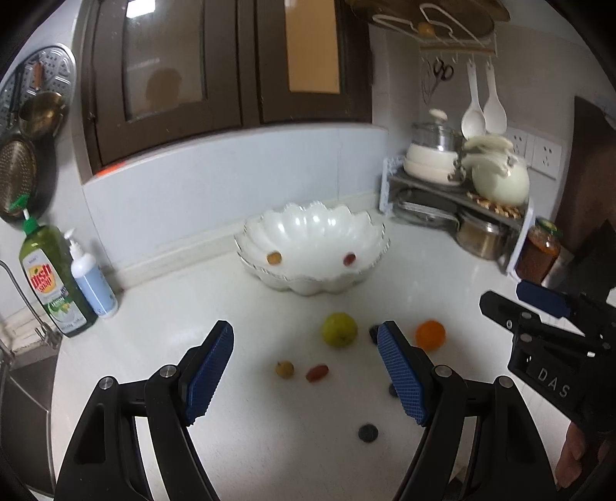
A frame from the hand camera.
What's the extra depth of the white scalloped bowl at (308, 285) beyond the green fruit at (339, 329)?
5.2 centimetres.
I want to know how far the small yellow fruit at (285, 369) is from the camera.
26.6 centimetres.
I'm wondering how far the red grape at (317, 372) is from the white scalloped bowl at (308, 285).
12.6 centimetres.
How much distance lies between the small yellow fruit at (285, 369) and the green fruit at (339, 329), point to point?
8.4 centimetres.
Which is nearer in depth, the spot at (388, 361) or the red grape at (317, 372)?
The spot at (388, 361).
